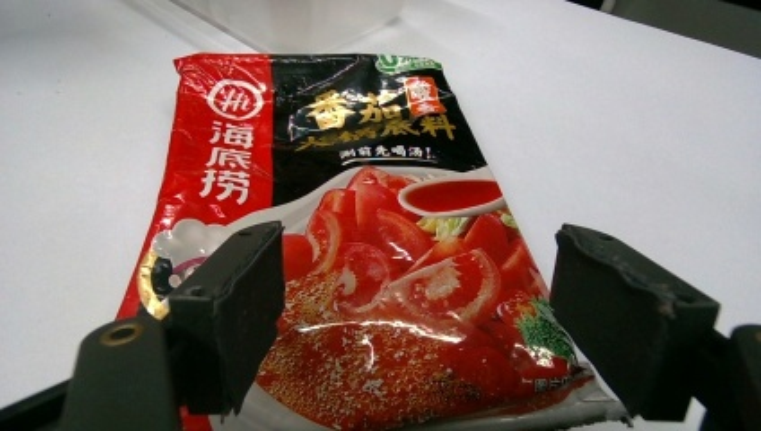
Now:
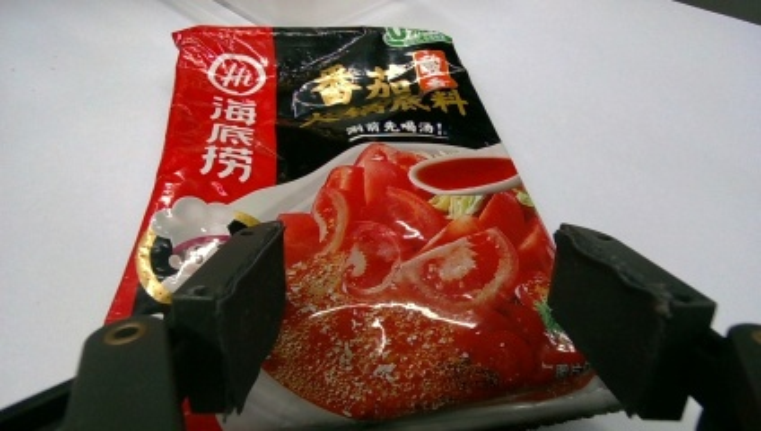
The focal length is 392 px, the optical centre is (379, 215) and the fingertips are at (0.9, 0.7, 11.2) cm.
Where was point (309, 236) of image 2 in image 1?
[303, 256]
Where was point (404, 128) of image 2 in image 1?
[395, 152]
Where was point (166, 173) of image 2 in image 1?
[166, 196]
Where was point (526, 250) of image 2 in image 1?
[509, 270]
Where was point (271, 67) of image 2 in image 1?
[269, 92]
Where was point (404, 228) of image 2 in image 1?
[393, 249]
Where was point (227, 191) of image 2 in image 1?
[224, 213]
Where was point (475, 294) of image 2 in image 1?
[459, 312]
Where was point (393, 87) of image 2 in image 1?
[385, 112]
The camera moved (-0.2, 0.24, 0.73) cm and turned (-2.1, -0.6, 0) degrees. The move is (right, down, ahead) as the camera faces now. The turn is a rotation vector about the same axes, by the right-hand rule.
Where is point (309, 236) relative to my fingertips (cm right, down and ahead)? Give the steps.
Same point in image 1: (303, 256)
Lens distortion: small
Without the rotation = (303, 256) rotated by (2.1, 0.6, 0) degrees = (307, 241)
Shift in y = 241 - 236 = 5 px, too small to triangulate
Estimated depth ≈ 12.4 cm
Right of the camera = (x - centre x) · depth / focal length = (309 - 379) · 12.4 / 392 = -2.2 cm
Down from the camera = (y - centre y) · depth / focal length = (236 - 215) · 12.4 / 392 = 0.7 cm
From the fingertips = (right, down, depth) - fingertips = (-2.2, 0.7, 12.4) - (0.9, 0.7, 11.2) = (-3.1, 0.0, 1.2) cm
Would closing now pinch that exact spot? maybe
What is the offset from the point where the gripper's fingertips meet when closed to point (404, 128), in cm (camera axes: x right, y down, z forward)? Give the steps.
Same point in image 1: (395, 152)
Lens distortion: small
Without the rotation = (395, 152) rotated by (2.1, 0.6, 0) degrees = (399, 137)
Shift in y = 137 - 128 = 9 px, too small to triangulate
Estimated depth ≈ 16.2 cm
Right of the camera = (x - centre x) · depth / focal length = (404 - 379) · 16.2 / 392 = 1.0 cm
Down from the camera = (y - centre y) · depth / focal length = (128 - 215) · 16.2 / 392 = -3.6 cm
From the fingertips = (right, down, depth) - fingertips = (1.0, -3.6, 16.2) - (0.9, 0.7, 11.2) = (0.1, -4.3, 5.0) cm
Would closing now pinch that exact spot? no
